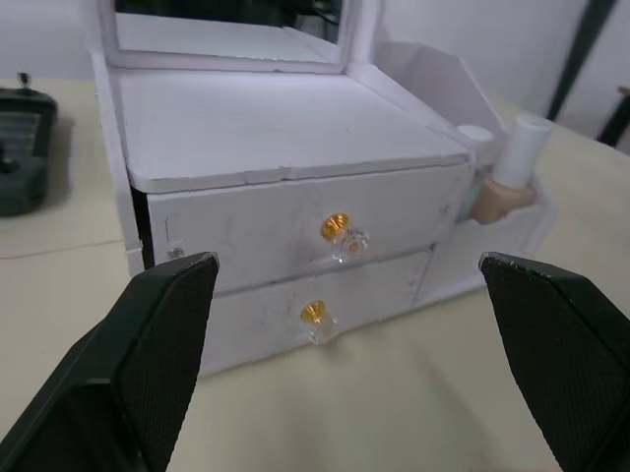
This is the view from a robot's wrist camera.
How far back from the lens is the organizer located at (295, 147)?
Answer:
Approximately 0.170 m
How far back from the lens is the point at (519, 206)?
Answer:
Approximately 0.279 m
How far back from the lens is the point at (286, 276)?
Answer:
Approximately 0.177 m
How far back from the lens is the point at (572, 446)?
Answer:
Approximately 0.066 m
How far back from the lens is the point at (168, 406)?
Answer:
Approximately 0.069 m
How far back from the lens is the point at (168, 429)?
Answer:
Approximately 0.069 m
